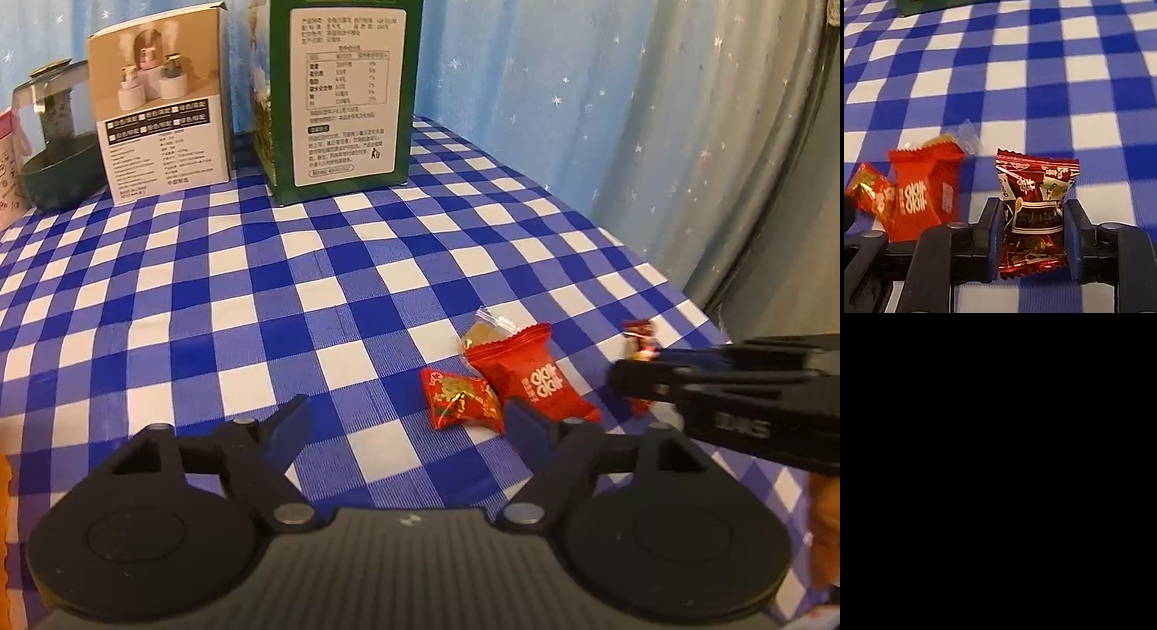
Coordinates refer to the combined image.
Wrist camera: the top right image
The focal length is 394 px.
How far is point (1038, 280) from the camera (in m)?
0.17
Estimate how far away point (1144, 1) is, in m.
0.34
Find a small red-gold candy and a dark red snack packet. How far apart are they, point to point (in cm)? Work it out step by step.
Small red-gold candy: at (871, 190), depth ≈ 18.9 cm
Dark red snack packet: at (1036, 177), depth ≈ 14.2 cm
Difference across the image ≈ 8.6 cm
Depth difference = 18.9 - 14.2 = 4.7 cm
Total distance = sqrt(difference across the image^2 + depth difference^2) = sqrt(8.6^2 + 4.7^2) = 9.8 cm
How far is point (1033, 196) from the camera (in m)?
0.14
